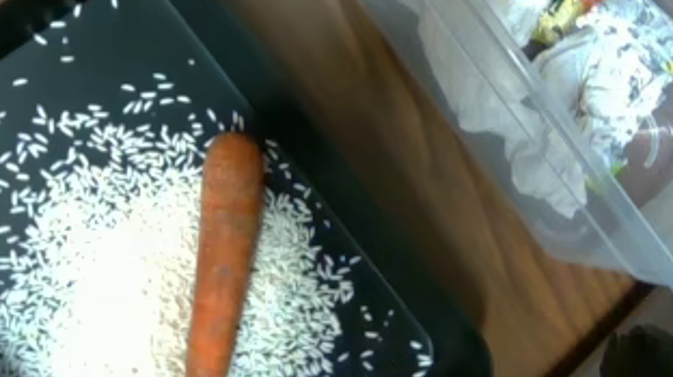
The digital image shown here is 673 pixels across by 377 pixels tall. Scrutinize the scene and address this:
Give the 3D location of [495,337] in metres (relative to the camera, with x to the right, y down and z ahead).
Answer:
(0.081, 0.076, 0.383)

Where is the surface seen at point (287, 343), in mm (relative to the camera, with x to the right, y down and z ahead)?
(-24, 73, 343)

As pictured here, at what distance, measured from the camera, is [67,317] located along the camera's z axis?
31.0 cm

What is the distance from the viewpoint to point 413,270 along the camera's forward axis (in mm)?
358

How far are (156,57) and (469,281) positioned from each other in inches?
7.75

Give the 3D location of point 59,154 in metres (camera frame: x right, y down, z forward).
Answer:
(-0.127, -0.016, 0.310)

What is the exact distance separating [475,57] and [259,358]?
0.171 m

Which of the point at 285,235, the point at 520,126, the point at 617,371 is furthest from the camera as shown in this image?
the point at 285,235

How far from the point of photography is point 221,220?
31.0 centimetres

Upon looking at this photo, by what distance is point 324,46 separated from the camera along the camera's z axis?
13.99 inches

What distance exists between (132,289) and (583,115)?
0.236 metres

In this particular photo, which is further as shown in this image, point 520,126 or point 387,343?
point 387,343

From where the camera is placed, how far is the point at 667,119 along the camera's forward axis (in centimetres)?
41.2

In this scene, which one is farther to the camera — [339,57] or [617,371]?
[339,57]

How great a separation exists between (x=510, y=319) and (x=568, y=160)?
11.9 cm

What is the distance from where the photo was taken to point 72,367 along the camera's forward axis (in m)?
0.311

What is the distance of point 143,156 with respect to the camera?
322mm

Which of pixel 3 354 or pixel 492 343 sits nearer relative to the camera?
pixel 3 354

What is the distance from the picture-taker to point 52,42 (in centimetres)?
30.9

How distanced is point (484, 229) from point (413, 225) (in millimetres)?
41

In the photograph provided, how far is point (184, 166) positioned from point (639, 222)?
197 mm

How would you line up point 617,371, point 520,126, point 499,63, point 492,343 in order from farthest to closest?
point 492,343 > point 520,126 > point 499,63 > point 617,371

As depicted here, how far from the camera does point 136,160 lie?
0.321 meters
